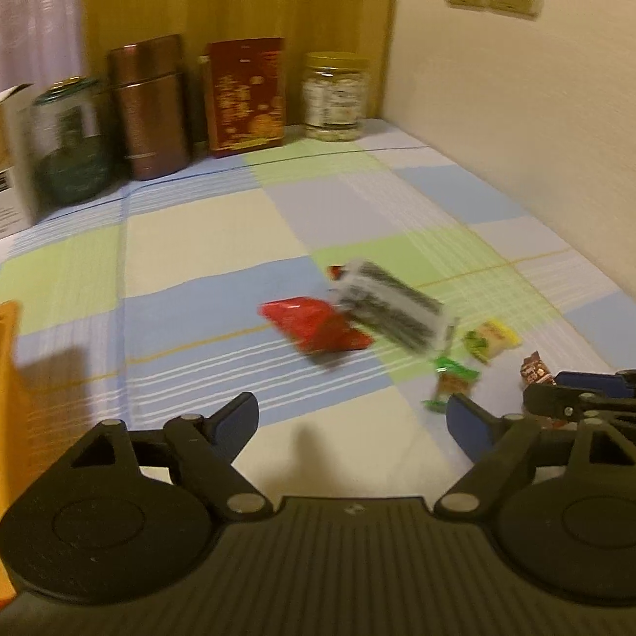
1. Which horizontal direction in the image must a gripper holding the brown canister go to deliver it to the green candy @ (x=451, y=380), right or left?
right
2. If your gaze crosses the photo side to side and lands on the yellow candy @ (x=491, y=339) later than the brown canister, which edge is it heading toward, right or left?
right
3. Looking from the bottom of the picture upward, is the yellow candy @ (x=491, y=339) seen earlier than the brown canister?
yes
4. Treating the image as a 2D array with row 0 at the bottom, is the red packet @ (x=314, y=324) in a higher-numbered row than the brown canister?
no
5. If your eyes travel down the frame, which of the dark green jar or the yellow candy @ (x=491, y=339) is the final one they meet?
the yellow candy
6. Starting at the middle of the photo, does the path to the dark green jar head towards or away from the right border?
away from
